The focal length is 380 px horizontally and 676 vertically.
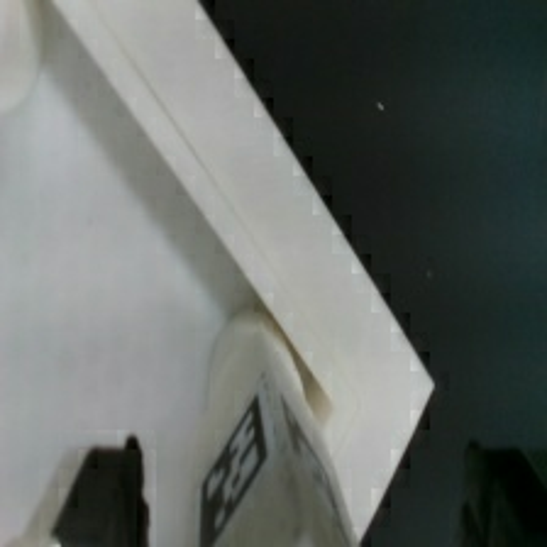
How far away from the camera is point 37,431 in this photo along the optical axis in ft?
0.46

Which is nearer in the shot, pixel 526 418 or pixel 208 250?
pixel 208 250

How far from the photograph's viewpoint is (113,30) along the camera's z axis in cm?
10.8

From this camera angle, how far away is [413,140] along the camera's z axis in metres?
0.15

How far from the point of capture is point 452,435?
0.17m

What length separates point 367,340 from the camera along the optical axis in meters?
0.13

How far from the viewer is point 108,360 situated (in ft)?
0.47

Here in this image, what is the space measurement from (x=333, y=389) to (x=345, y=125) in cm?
5.8

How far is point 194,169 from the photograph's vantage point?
4.50 inches

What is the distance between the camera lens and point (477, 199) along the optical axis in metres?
0.16

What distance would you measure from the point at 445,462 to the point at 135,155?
14.8 cm

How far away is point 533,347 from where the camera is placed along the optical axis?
6.84 inches

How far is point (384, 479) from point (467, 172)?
8.0cm

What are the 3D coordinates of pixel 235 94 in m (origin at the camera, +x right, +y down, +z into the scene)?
(-0.012, -0.029, 0.114)

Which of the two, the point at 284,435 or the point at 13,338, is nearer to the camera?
the point at 284,435

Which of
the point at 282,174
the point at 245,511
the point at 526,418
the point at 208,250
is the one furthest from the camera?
the point at 526,418

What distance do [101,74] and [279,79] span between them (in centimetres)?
6.2

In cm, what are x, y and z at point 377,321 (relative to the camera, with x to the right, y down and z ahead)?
(3.3, 1.0, 12.8)

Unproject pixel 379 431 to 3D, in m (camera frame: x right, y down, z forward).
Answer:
(0.035, 0.031, 0.133)

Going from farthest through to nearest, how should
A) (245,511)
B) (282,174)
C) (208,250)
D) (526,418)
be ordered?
(526,418) > (208,250) > (282,174) > (245,511)

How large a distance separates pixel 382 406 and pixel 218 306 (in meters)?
0.06

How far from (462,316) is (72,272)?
0.15 meters

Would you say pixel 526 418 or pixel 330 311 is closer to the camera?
pixel 330 311
